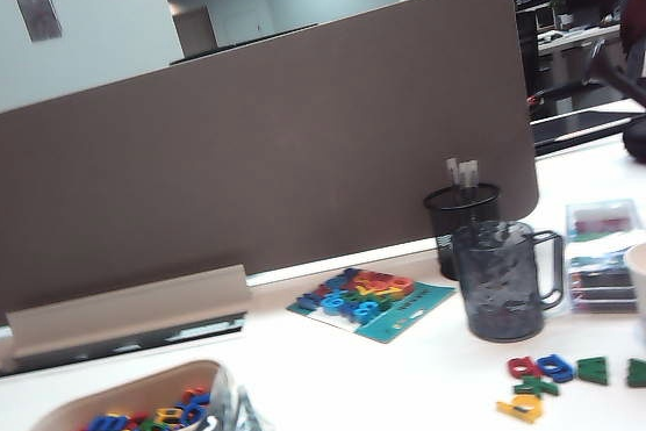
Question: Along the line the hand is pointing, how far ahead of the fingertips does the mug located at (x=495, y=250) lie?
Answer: 330 mm

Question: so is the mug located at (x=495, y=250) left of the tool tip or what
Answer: no

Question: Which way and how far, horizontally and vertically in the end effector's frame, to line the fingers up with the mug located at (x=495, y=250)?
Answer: 199 mm right; 214 mm down

